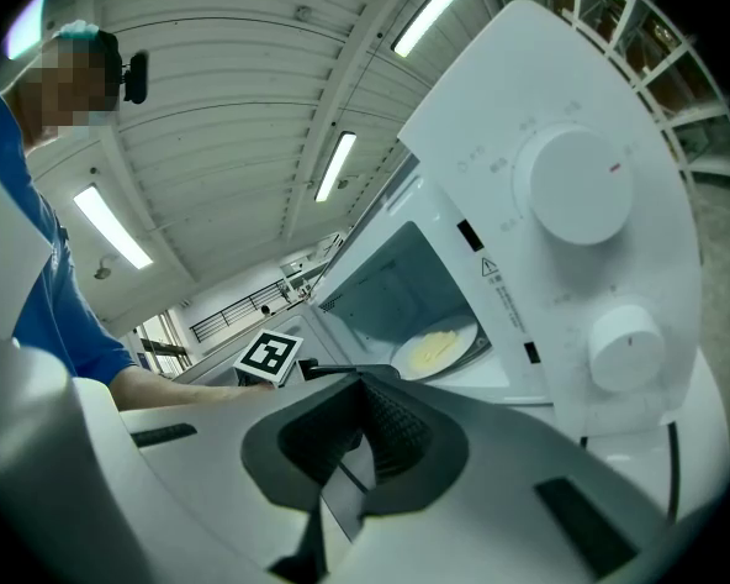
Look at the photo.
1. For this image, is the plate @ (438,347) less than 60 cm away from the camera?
Yes.
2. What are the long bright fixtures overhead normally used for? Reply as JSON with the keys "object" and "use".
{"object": "ceiling lights", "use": "lighting up a room"}
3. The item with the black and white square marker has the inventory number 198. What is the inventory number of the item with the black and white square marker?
It is 198.
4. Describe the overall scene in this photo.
A wide-angle view from a gripper shows an open white microwave with a dish of yellow food inside. A person in a blue top stands on the left with their face blurred. Overhead there is a pale ceiling with bright strip lights.
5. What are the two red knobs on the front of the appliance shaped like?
The knobs are white rather than red, and they are round.
